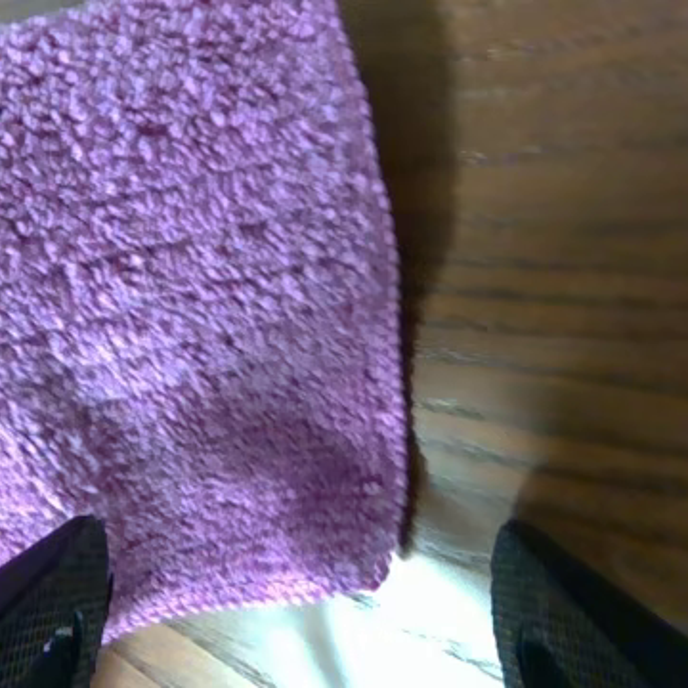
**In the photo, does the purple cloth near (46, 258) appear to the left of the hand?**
yes

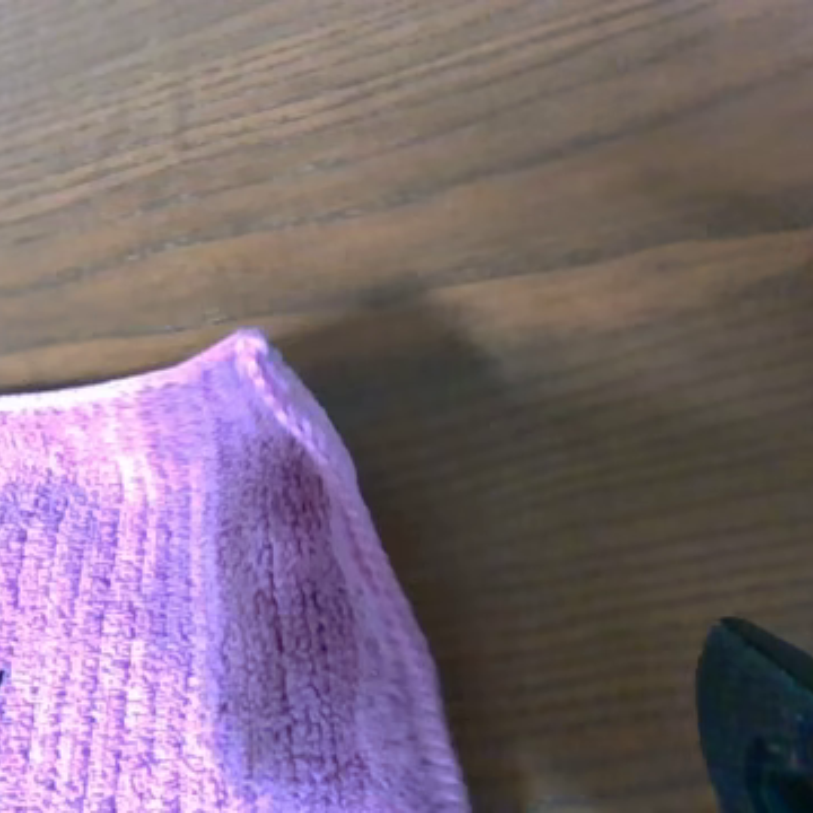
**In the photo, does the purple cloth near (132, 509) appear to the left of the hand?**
yes

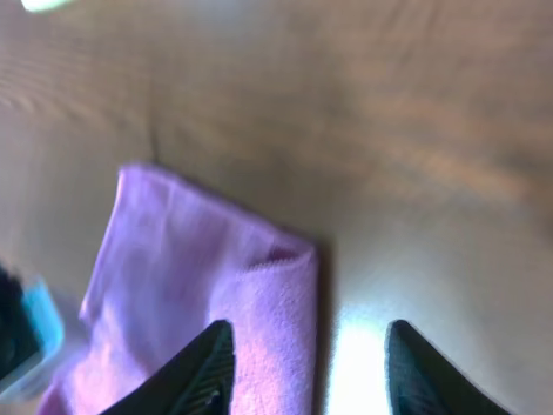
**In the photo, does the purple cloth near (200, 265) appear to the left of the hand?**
yes

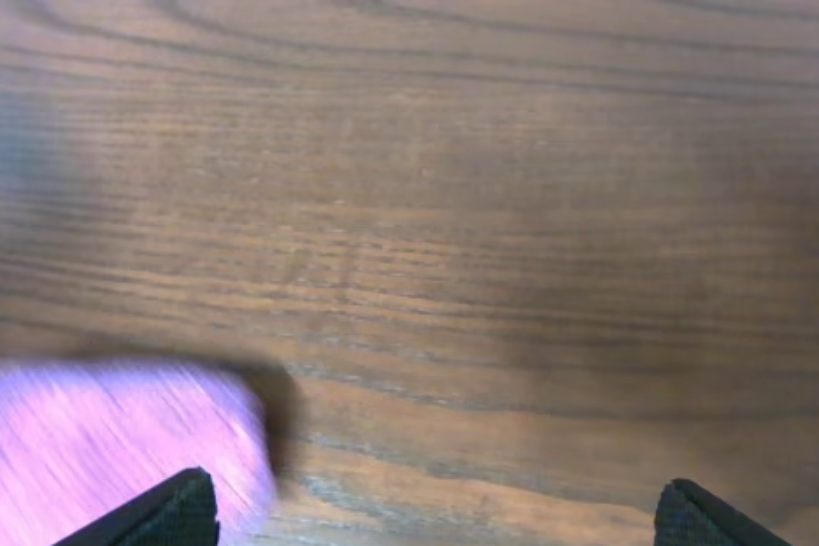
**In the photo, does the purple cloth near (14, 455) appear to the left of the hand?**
yes

